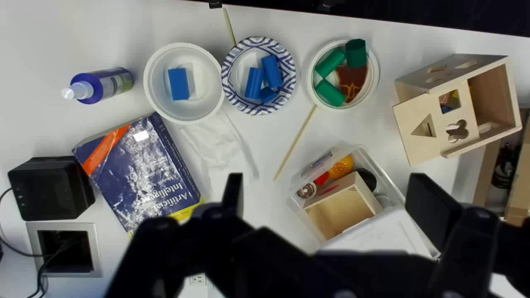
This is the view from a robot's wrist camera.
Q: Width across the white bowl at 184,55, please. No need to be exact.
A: I'd say 6 in.
